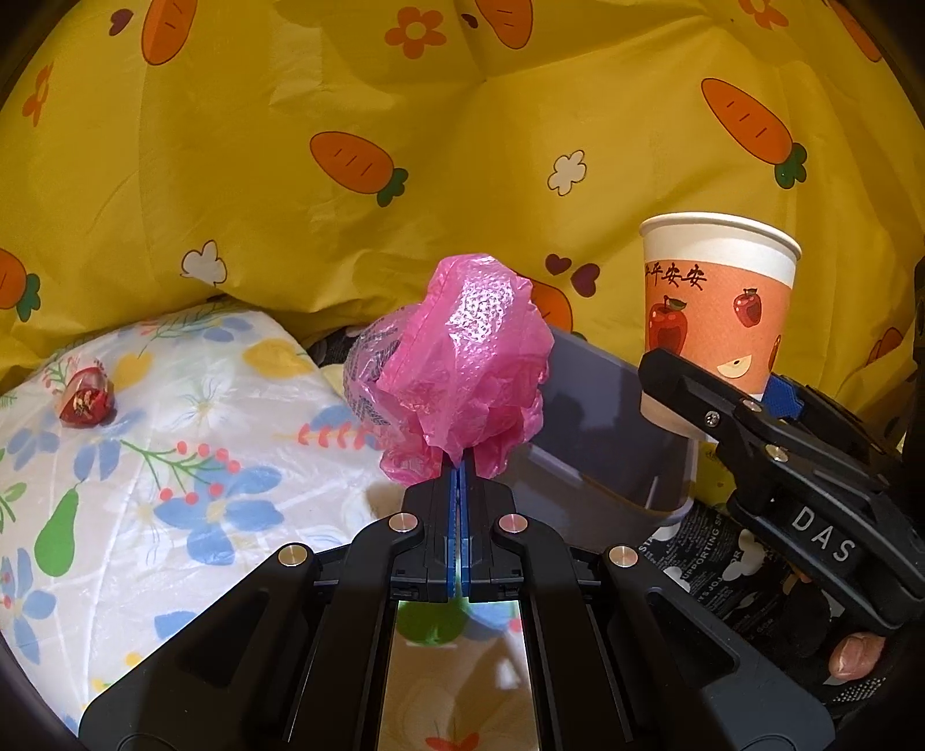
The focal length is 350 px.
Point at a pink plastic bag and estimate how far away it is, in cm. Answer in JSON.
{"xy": [448, 374], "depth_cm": 9.4}
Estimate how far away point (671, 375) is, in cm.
10.6
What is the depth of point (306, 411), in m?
0.292
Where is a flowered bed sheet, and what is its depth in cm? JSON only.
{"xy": [229, 452], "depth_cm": 23.3}
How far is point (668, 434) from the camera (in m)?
0.327
